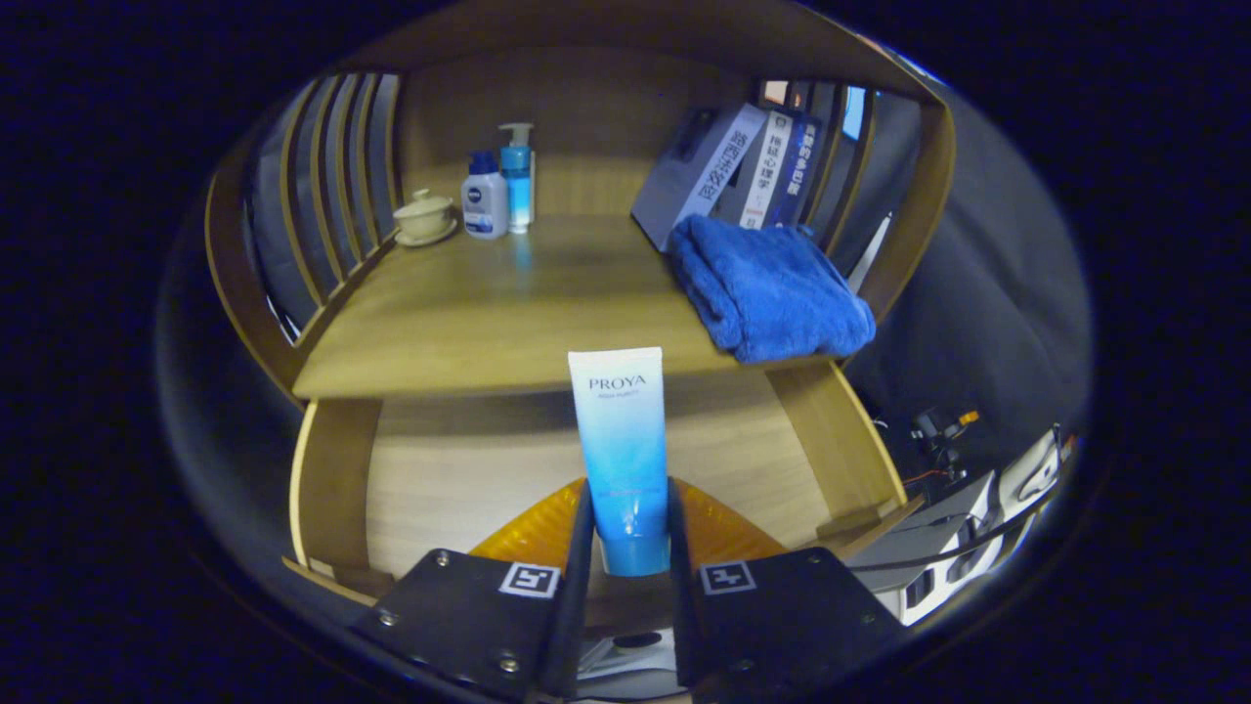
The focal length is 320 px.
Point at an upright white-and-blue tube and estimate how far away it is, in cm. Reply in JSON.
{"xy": [620, 445], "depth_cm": 11.7}
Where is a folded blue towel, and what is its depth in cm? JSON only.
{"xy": [767, 288], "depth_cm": 22.4}
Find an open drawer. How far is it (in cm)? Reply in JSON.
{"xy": [458, 470], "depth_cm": 26.2}
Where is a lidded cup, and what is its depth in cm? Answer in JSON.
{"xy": [424, 215], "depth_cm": 28.7}
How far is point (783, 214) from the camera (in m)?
0.31
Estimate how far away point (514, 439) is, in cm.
29.6
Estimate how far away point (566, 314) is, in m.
0.26
